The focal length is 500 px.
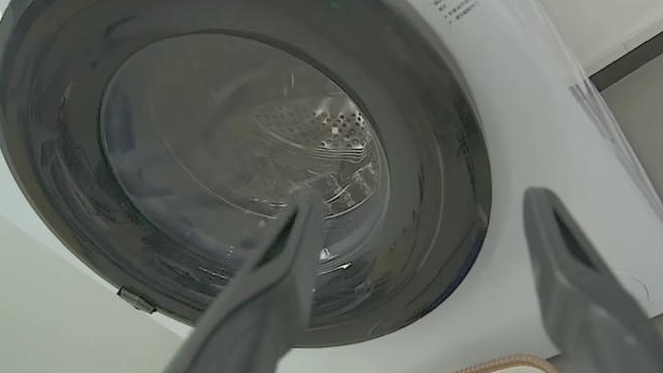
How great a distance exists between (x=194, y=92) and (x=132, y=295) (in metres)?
0.26

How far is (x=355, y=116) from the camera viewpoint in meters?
0.51

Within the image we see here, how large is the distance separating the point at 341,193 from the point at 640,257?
0.34 m

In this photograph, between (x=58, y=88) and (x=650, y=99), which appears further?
(x=650, y=99)

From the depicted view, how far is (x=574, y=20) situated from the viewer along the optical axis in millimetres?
918

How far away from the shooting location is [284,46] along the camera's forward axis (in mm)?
422

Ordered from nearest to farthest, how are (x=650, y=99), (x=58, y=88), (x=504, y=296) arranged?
1. (x=58, y=88)
2. (x=504, y=296)
3. (x=650, y=99)

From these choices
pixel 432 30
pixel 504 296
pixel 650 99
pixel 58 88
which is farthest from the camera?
pixel 650 99

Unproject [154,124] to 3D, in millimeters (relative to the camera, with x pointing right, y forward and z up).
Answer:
(-182, 560, 65)

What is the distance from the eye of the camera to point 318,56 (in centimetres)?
41.8

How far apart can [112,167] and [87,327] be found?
963 mm

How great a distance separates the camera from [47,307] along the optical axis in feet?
4.43

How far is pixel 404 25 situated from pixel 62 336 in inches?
50.85

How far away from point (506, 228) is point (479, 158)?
13.1cm

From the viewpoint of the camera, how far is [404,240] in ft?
1.68

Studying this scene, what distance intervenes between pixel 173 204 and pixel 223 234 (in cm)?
6.8

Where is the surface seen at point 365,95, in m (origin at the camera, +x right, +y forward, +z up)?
(0.029, 0.431, 0.079)

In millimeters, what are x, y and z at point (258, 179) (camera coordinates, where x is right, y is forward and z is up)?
(-82, 596, 8)

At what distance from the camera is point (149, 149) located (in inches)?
22.96

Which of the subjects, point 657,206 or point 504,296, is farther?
point 504,296

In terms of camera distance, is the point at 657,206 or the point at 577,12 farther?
the point at 577,12

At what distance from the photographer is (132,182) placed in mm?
604

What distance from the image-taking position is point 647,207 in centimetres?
46.2
